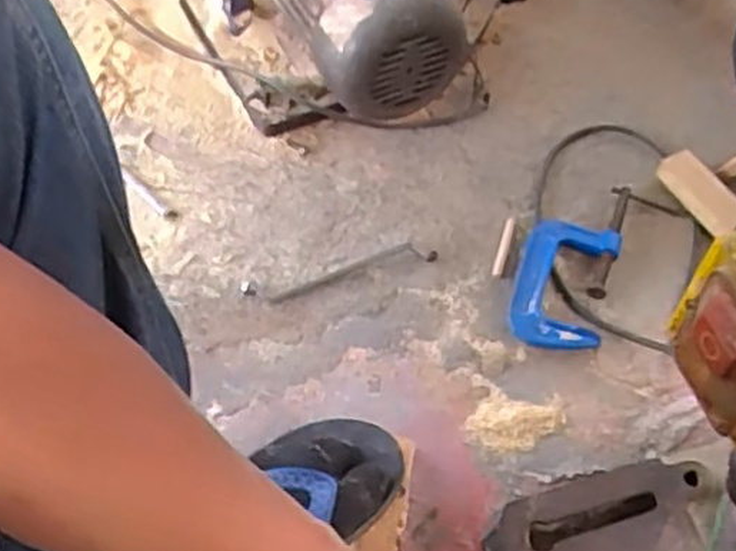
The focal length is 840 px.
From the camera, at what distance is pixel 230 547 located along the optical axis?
40.4 cm

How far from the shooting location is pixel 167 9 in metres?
0.997

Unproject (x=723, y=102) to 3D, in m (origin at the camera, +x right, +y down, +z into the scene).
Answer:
(0.383, -0.186, 0.902)

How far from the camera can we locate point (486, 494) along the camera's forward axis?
663 millimetres

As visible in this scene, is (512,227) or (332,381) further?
(512,227)

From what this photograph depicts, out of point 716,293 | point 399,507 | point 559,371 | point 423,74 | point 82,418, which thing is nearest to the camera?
point 716,293

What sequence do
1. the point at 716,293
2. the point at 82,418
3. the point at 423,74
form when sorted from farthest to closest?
the point at 423,74 → the point at 82,418 → the point at 716,293

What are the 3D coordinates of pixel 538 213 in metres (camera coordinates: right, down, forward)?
(0.165, -0.060, 0.814)

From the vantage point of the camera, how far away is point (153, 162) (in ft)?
2.817

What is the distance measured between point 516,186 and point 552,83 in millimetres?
155

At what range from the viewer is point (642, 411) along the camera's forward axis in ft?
2.276

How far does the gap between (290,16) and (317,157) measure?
153 mm

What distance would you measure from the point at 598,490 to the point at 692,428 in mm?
123

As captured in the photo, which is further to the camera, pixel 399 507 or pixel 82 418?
pixel 399 507

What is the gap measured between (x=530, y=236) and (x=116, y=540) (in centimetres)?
51.1

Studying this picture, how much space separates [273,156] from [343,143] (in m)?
0.074

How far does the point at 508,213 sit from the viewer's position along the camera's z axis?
82.1 centimetres

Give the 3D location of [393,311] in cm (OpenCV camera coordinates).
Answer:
(2.4, 3.3, 76.2)

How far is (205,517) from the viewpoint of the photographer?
39.1 centimetres

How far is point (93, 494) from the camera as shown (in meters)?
0.350

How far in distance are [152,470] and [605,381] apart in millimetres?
461

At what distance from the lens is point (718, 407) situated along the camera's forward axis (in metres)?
0.232

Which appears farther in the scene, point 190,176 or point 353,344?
point 190,176
